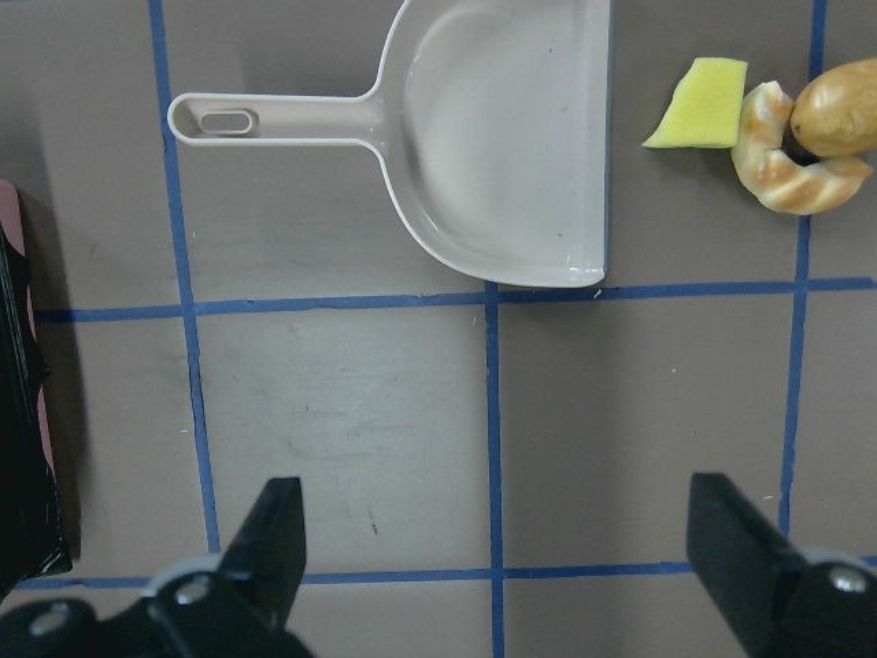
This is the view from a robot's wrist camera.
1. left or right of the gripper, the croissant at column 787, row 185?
Right
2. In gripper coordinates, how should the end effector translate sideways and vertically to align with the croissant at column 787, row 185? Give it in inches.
Right 9 in and up 3 in
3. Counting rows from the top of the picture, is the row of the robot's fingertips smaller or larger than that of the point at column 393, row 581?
Smaller
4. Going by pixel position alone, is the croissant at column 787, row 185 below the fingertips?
No
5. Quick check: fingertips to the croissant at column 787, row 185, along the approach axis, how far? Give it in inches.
13 in
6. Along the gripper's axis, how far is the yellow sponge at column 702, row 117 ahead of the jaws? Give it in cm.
32 cm
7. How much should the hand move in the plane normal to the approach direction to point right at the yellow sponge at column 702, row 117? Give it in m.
Right 0.16 m and up 0.12 m
